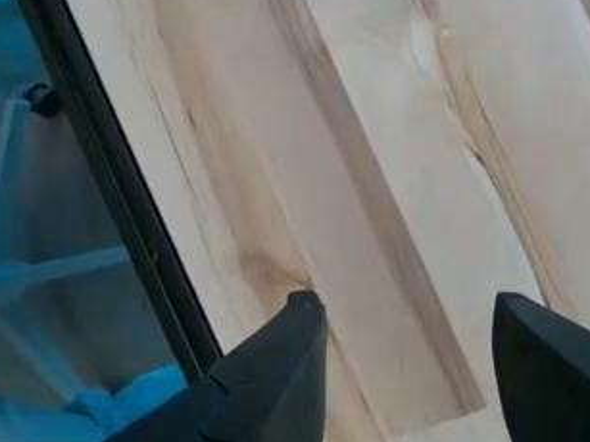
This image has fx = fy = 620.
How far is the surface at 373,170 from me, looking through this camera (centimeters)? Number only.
23.6
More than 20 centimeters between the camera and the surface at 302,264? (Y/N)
Y
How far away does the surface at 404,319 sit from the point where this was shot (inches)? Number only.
9.4
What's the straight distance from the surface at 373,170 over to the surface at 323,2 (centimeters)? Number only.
6.6
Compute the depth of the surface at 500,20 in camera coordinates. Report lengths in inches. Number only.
8.4
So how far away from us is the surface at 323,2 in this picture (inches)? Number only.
9.2
